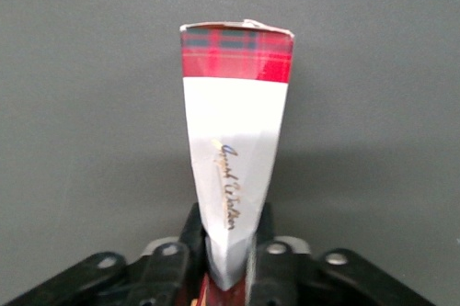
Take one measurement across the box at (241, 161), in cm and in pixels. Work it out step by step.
Actual size: about 8.3 cm
Edge pixels: (236, 26), (245, 260)
Size in pixels = sqrt((245 - 236)^2 + (260 - 26)^2) = 234 px
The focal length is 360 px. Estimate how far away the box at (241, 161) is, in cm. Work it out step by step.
Depth = focal length * actual size / size in pixels = 360 * 8.3 / 234 = 12.8 cm
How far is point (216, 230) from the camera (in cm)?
12.6
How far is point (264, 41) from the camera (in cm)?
12.1
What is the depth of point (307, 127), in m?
0.234
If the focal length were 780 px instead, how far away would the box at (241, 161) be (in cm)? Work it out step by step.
Depth = focal length * actual size / size in pixels = 780 * 8.3 / 234 = 27.7 cm
